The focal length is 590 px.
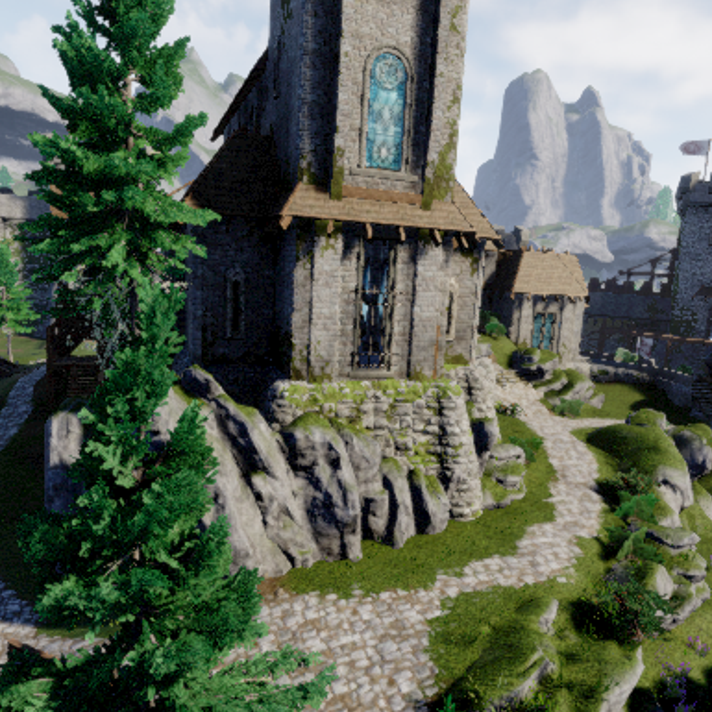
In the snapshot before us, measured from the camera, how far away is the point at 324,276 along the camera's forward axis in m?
20.4

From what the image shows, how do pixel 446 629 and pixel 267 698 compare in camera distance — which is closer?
pixel 267 698

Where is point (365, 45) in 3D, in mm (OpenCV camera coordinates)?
(377, -10181, 19686)

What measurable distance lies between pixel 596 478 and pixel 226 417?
17.3 metres

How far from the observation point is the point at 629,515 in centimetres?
2350

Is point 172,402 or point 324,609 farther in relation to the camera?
point 172,402

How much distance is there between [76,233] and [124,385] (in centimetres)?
917

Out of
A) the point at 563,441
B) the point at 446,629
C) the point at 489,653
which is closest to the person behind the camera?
the point at 489,653

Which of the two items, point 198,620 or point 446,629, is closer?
point 198,620

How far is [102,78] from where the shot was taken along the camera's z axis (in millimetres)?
16038

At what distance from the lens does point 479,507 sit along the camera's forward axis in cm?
2258

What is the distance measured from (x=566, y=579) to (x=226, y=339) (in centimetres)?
1472

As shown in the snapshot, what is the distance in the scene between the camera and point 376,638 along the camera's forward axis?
15.5 metres

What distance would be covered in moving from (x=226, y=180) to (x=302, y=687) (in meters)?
17.2

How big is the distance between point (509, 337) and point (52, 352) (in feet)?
103

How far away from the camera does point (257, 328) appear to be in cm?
2320

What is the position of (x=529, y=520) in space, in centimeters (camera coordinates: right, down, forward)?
(678, 640, 2235)

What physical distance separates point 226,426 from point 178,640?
1049cm

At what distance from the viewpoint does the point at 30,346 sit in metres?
69.3

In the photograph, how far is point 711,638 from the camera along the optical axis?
735 inches

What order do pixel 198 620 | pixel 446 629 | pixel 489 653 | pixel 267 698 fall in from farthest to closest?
1. pixel 446 629
2. pixel 489 653
3. pixel 267 698
4. pixel 198 620

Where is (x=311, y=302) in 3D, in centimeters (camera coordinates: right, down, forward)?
(-144, -179, 2040)

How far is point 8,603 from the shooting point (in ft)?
69.8
